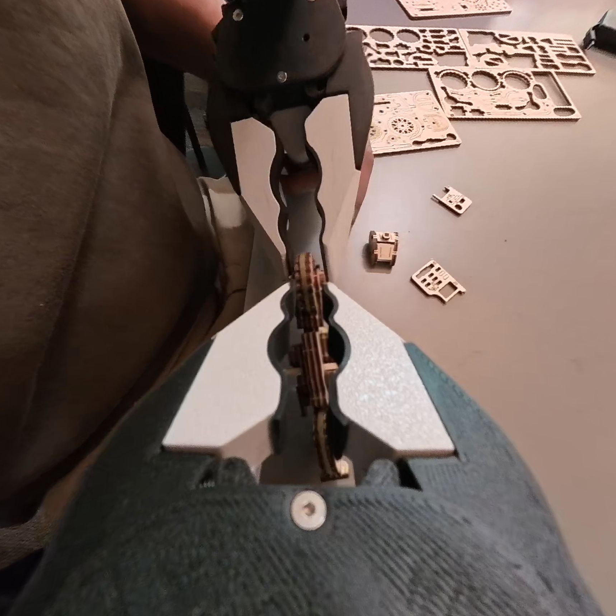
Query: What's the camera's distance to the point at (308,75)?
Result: I'd estimate 15.5 cm.
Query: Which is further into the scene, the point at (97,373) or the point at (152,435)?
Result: The more distant is the point at (97,373).
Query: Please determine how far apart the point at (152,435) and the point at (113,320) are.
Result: About 15.2 cm, straight-line.
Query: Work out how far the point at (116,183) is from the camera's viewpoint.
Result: 19.2 cm from the camera.
